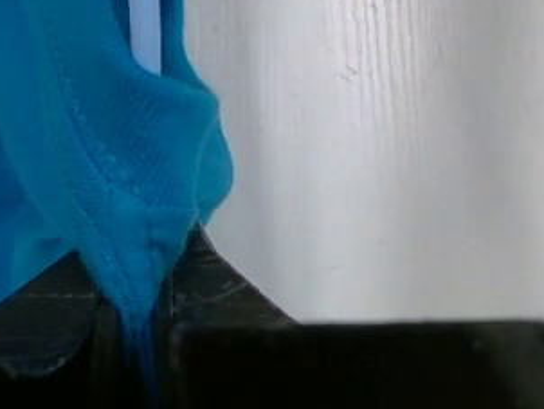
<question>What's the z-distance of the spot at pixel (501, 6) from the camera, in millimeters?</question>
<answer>332 mm</answer>
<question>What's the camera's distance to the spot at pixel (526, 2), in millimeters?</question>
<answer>334 mm</answer>
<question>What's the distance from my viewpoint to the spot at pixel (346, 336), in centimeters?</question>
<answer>3.6 cm</answer>
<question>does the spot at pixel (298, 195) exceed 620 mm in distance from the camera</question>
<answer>no</answer>
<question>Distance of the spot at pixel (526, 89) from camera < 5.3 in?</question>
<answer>no</answer>
